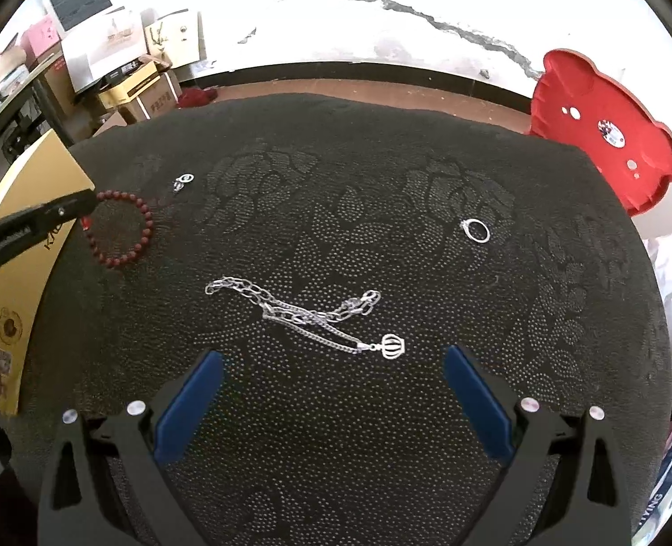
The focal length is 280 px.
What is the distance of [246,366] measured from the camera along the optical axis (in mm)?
138

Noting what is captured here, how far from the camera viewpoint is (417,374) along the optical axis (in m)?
0.131

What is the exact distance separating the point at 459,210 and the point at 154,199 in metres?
0.257

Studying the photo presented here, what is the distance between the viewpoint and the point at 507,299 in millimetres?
146

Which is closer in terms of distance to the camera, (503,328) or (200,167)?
(503,328)

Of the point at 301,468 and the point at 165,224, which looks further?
the point at 165,224

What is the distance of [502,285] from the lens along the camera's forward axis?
151 mm

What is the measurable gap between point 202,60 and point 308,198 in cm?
166.9

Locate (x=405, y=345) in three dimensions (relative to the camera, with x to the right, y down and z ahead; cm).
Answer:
(3.7, 3.9, 13.9)

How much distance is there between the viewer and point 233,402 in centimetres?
12.9

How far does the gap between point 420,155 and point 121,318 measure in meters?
0.267

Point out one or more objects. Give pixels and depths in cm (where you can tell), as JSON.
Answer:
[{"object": "red stool", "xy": [602, 132]}, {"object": "ring", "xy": [477, 230]}, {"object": "small silver charm", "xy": [183, 181], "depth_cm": 21.0}, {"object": "cloth", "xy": [333, 181], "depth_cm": 19.5}, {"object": "small cage-like pendant", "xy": [392, 346], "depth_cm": 13.8}, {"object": "chain", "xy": [297, 311]}]

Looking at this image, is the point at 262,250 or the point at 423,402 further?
the point at 262,250

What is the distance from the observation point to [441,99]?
3.432ft

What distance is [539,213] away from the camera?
0.176 m

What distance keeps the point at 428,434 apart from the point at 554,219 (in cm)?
19.5

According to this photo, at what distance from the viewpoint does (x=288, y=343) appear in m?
0.143

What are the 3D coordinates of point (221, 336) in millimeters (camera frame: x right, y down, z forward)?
(-67, 37, 146)
